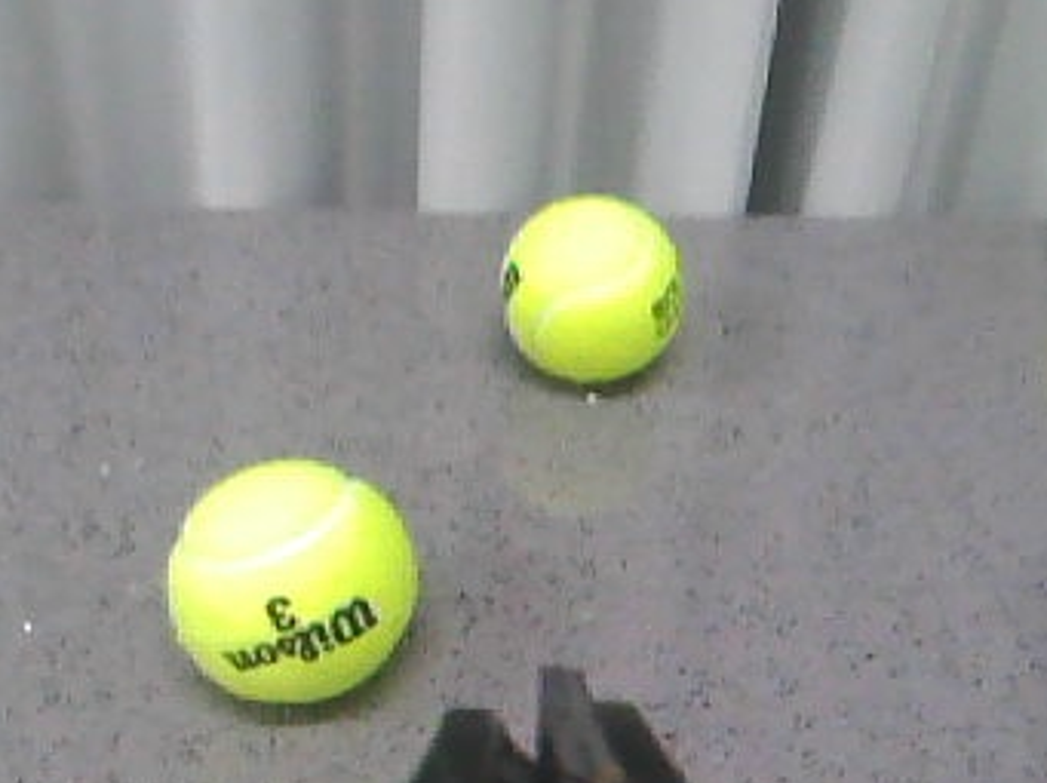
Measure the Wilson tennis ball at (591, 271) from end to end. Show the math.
Real span ≈ 6.6 cm
Edge pixels: (591, 198), (591, 382)
Apparent span = 382 − 198 = 184 px
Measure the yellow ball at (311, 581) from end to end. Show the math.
Real span ≈ 6.7 cm
Edge pixels: (170, 581), (419, 581)
Apparent span = 419 − 170 = 249 px
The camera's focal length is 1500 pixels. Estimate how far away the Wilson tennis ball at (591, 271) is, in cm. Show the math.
Depth = focal length × real span ÷ apparent span = 1500 × 6.6 ÷ 184 = 53.8 cm
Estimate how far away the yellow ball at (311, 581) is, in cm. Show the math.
Depth = focal length × real span ÷ apparent span = 1500 × 6.7 ÷ 249 = 40.4 cm
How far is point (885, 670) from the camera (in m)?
0.457
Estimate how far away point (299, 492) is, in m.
0.406
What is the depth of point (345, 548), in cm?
40.1
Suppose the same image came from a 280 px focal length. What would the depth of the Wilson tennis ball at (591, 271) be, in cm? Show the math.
Depth = focal length × real span ÷ apparent span = 280 × 6.6 ÷ 184 = 10.0 cm
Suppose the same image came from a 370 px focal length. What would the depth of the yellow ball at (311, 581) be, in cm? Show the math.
Depth = focal length × real span ÷ apparent span = 370 × 6.7 ÷ 249 = 10.0 cm
